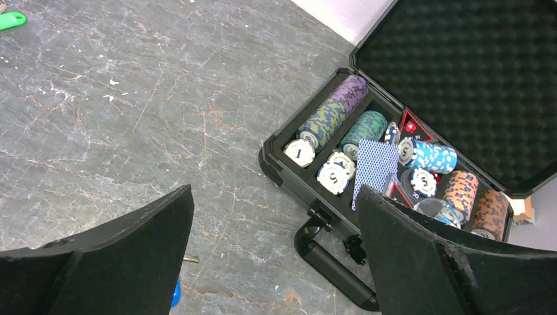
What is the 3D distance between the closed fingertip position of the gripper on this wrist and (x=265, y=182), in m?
0.226

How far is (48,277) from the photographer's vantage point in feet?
0.180

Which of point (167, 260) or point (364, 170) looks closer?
point (167, 260)

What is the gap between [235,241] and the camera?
334 mm

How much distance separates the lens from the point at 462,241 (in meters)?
0.077

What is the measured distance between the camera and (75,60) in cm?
36.8

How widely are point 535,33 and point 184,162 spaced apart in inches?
18.59

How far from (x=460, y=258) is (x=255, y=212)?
0.985 feet

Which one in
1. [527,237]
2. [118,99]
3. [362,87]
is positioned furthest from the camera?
[527,237]

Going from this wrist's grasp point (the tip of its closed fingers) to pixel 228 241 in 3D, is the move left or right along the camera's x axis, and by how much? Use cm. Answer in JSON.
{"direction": "left", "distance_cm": 5.5}

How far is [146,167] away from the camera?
0.339 meters

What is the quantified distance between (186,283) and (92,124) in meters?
0.220

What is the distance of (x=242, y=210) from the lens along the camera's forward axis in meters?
0.351

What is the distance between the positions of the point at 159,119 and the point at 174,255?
0.936 ft

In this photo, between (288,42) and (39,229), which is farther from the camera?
(288,42)

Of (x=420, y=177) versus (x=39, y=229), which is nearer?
(x=39, y=229)

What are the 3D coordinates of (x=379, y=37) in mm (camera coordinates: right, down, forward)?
(154, -181, 422)

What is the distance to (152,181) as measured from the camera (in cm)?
33.5

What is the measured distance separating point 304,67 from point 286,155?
21.1cm

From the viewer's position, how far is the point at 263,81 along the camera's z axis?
442mm

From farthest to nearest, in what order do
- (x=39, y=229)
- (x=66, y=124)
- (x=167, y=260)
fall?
(x=66, y=124)
(x=39, y=229)
(x=167, y=260)

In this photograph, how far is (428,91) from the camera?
0.423 metres

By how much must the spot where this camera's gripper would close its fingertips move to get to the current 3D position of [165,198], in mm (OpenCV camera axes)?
(-47, 1, -27)

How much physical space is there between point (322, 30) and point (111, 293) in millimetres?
544

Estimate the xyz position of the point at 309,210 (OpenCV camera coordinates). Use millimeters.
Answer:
(36, 59, 318)

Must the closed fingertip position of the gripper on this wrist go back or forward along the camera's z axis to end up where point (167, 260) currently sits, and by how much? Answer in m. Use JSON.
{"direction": "back", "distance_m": 0.036}

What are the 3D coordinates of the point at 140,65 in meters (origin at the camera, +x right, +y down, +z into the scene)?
(-0.190, -0.130, 0.392)
